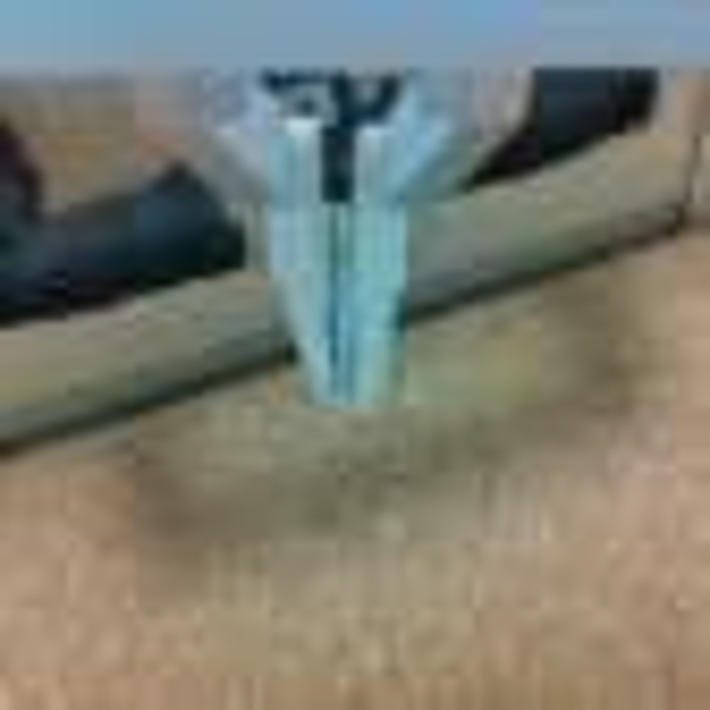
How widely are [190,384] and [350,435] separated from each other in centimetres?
8.4

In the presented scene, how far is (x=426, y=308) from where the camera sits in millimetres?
414

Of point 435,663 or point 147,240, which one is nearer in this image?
point 147,240

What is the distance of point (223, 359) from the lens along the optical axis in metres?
0.409

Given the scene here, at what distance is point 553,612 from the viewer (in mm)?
323

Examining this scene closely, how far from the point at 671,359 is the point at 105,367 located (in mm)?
247

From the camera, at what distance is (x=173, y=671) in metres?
0.334

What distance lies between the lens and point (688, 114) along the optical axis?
0.383 meters

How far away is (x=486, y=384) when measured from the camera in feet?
1.249

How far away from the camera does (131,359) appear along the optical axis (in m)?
0.402

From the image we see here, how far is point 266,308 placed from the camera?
0.400m

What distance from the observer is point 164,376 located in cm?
40.8

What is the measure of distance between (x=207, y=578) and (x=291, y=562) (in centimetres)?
3.4

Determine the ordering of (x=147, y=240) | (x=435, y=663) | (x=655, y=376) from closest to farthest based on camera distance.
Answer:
(x=147, y=240) < (x=435, y=663) < (x=655, y=376)

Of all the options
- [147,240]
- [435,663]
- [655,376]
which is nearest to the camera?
[147,240]

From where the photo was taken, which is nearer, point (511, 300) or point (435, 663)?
point (435, 663)

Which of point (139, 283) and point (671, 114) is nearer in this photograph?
point (139, 283)

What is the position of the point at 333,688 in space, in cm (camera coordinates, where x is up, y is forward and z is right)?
(-12.0, 32.1, -1.1)

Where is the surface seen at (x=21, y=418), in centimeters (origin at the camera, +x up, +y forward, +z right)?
(-2.8, 40.7, -15.6)

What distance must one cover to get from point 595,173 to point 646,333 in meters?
0.075

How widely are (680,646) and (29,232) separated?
25.0 centimetres

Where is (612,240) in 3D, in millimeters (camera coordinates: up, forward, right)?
(54, 416, 116)

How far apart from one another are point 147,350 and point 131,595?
0.356 feet
